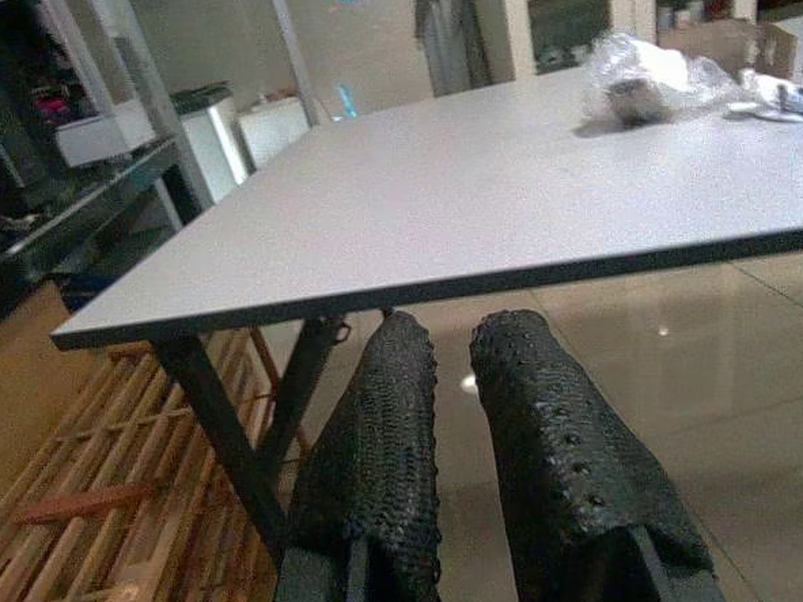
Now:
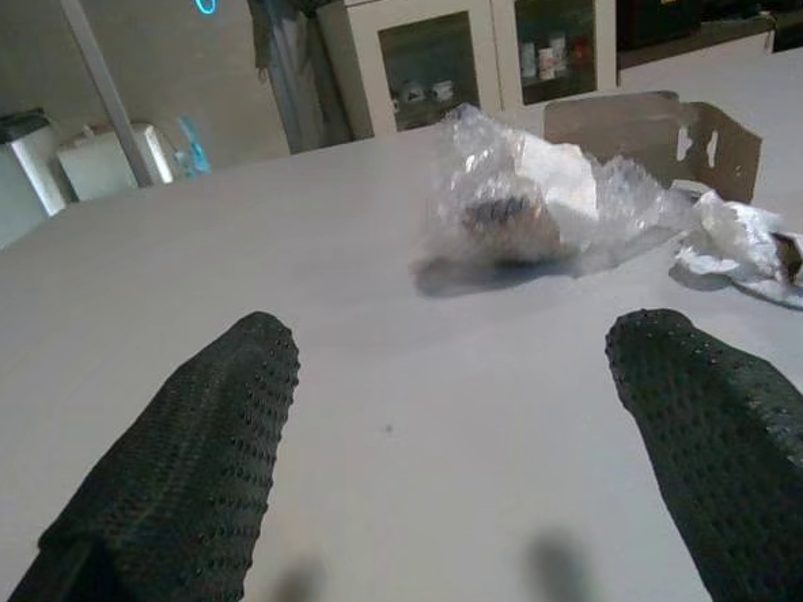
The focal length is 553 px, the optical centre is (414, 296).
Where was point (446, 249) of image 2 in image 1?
[596, 109]
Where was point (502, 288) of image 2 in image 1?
[627, 132]
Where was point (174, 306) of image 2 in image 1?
[430, 155]
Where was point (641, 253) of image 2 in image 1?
[712, 112]
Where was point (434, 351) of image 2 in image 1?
[589, 154]
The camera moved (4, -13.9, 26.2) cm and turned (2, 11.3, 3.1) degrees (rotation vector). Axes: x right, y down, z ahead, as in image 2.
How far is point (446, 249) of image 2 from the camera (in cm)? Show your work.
Match in image 1: (596, 109)
Lens distortion: small
Without the rotation = (596, 109) rotated by (-2, -11.3, -3.1) degrees = (471, 131)
Parallax in y = 131 - 249 = -118 px
Pixels from centre = 131 - 296 = -165 px
Depth = (focal length × move down - pixels from centre × move ahead) / parallax = (553 × (-13.9) - (-165) × 26.2) / (-118) = (-7686.7 - (-4323)) / (-118) = -3363.7 / (-118) = 28.5 cm
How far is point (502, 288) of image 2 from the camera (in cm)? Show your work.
Match in image 1: (627, 132)
Lens distortion: small
Without the rotation = (627, 132) rotated by (-2, -11.3, -3.1) degrees = (500, 153)
Parallax in y = 153 - 288 = -135 px
Pixels from centre = 153 - 296 = -143 px
Depth = (focal length × move down - pixels from centre × move ahead) / parallax = (553 × (-13.9) - (-143) × 26.2) / (-135) = (-7686.7 - (-3746.6)) / (-135) = -3940.1 / (-135) = 29.2 cm
